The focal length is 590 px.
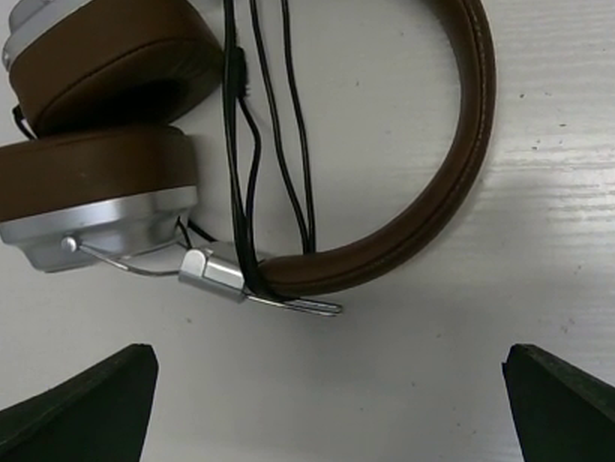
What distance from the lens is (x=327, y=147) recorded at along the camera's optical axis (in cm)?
24.5

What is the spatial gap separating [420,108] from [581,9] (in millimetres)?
67

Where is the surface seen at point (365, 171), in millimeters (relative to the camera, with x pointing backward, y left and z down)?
(-240, -24, -24)

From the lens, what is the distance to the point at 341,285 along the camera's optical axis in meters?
0.217

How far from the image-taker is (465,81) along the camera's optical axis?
20.6cm

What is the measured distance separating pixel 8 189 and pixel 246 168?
0.091 m

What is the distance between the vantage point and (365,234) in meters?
0.241

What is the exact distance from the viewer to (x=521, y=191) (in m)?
0.221

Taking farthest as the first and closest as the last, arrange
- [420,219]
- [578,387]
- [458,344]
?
[458,344] > [420,219] > [578,387]

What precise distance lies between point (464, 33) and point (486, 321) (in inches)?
4.20

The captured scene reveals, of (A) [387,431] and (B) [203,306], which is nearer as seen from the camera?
(A) [387,431]

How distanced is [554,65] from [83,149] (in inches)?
6.64

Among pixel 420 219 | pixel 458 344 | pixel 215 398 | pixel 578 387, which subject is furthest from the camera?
pixel 215 398

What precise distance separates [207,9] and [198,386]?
16.4 centimetres

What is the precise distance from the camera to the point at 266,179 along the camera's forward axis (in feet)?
0.832

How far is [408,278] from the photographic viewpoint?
236 mm

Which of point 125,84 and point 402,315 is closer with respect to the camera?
point 125,84

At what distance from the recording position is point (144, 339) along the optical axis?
0.278 meters

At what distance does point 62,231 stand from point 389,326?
128 mm

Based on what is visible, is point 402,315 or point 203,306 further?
point 203,306

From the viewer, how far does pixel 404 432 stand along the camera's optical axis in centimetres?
23.9

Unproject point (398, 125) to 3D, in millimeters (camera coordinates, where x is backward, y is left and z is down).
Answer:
(-235, -36, -42)

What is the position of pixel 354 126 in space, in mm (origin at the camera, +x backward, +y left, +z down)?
(-241, -19, -42)
